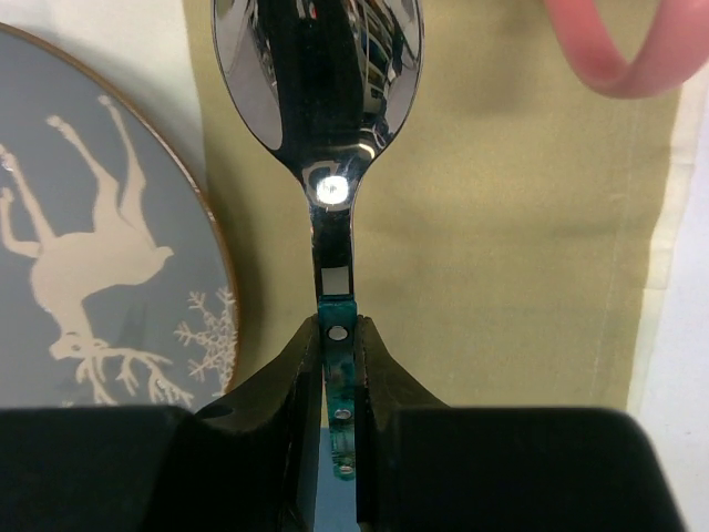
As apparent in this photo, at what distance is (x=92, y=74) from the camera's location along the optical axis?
15.5 cm

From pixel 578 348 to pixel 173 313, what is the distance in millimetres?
175

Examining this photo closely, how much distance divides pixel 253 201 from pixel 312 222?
0.241 ft

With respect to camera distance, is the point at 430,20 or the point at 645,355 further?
the point at 645,355

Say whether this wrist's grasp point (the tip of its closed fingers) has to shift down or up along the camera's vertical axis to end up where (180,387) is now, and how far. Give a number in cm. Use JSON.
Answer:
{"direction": "down", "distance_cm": 3.4}

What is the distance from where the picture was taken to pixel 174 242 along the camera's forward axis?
0.178 metres

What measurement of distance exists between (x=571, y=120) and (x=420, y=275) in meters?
0.081

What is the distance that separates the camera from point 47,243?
190 mm

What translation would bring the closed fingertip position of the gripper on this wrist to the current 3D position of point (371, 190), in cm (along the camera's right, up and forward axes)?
(1.1, 5.1, 2.5)

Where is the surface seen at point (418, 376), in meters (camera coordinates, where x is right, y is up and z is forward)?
(0.028, -0.048, 0.197)

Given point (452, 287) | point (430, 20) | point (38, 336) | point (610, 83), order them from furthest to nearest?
point (38, 336), point (452, 287), point (430, 20), point (610, 83)

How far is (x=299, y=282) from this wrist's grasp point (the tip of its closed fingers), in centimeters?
4.6

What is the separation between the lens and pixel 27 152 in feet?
0.580

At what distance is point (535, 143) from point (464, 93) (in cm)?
3.3

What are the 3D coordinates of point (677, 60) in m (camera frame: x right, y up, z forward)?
(0.063, 0.041, 0.085)

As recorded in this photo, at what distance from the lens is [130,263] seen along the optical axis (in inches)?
7.33

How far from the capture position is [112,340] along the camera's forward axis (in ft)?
0.653

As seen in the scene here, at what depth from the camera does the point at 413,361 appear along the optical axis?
19.5 cm

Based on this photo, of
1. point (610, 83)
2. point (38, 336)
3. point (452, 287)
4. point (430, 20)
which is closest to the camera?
point (610, 83)

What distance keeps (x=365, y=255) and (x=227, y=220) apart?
0.059 meters

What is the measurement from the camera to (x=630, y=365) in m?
0.187

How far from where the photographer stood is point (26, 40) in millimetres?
157

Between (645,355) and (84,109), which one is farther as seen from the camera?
(645,355)

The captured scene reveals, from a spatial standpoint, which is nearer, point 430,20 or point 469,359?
point 430,20

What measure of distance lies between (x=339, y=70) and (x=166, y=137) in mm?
103

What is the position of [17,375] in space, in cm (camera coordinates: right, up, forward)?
(-16.5, -5.1, 21.0)

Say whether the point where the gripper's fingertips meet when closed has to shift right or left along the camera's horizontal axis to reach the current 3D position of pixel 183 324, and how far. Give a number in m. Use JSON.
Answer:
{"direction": "left", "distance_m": 0.070}
